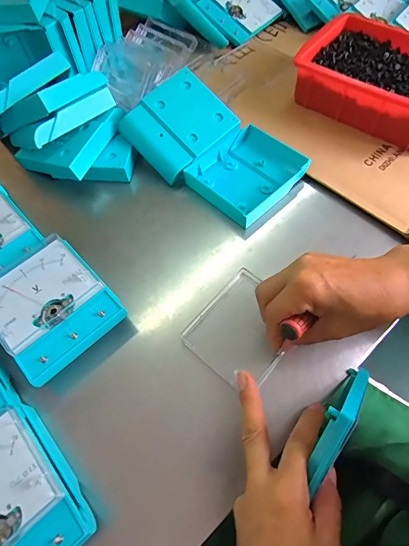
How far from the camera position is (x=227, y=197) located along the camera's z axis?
41.5 centimetres

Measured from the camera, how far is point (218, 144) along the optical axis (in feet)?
1.429

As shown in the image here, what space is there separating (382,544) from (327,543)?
0.127 m

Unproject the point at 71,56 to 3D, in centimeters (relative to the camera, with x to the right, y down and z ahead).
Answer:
(-17.9, -29.2, 47.6)

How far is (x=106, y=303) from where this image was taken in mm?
327

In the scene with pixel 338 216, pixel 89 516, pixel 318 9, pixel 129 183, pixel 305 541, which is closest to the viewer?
pixel 305 541

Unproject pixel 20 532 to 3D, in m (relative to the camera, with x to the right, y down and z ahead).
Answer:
(-0.127, 0.179, 0.243)

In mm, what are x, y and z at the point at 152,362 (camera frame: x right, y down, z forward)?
(-49, 83, 330)

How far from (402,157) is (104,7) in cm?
43.1

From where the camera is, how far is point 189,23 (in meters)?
0.511

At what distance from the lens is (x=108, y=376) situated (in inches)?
12.87

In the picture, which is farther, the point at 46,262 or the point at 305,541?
the point at 46,262

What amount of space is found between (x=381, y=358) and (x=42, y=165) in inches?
39.79

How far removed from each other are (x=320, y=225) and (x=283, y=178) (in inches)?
2.90

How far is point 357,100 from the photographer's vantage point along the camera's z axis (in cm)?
41.9

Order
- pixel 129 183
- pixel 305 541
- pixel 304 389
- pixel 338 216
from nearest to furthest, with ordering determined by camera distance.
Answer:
pixel 305 541 < pixel 304 389 < pixel 338 216 < pixel 129 183

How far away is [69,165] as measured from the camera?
0.400 metres

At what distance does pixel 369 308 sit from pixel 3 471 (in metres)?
0.291

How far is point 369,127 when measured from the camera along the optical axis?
0.438 m

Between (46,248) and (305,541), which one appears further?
(46,248)

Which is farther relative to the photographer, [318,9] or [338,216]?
[318,9]

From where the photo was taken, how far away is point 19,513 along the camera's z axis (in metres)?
0.248

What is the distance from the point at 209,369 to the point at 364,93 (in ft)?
1.165
